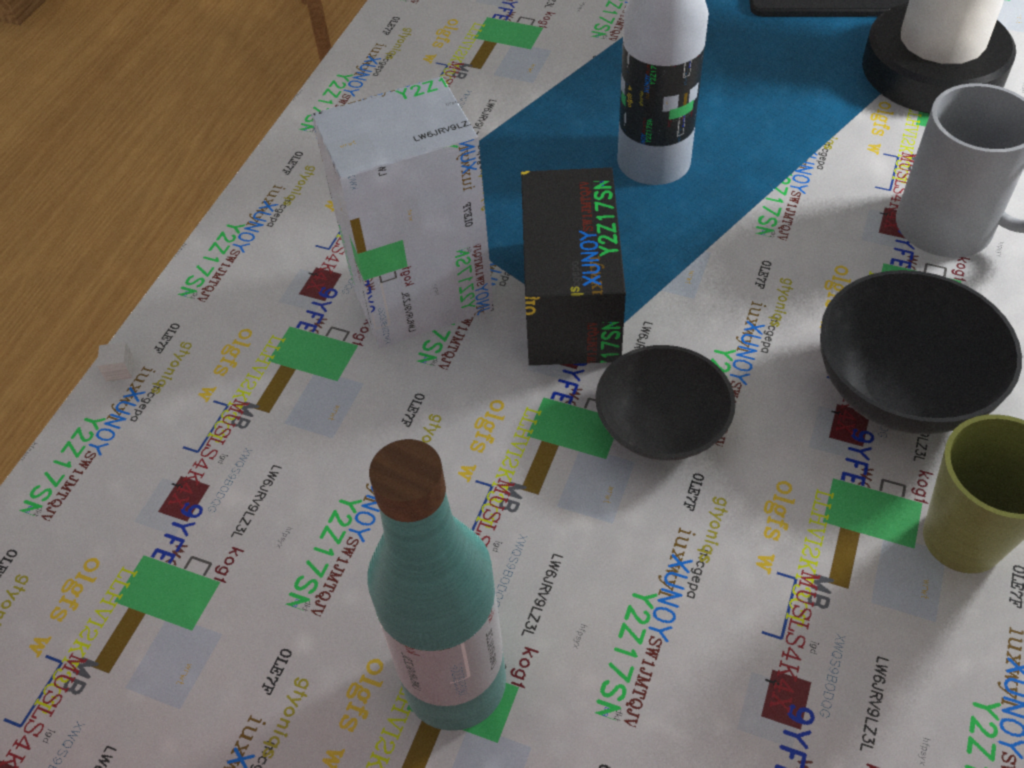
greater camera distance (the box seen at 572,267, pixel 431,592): The box seen at 572,267
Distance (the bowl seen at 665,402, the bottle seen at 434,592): 30 centimeters
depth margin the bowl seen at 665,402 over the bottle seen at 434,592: 25 centimeters
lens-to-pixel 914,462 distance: 69 centimeters
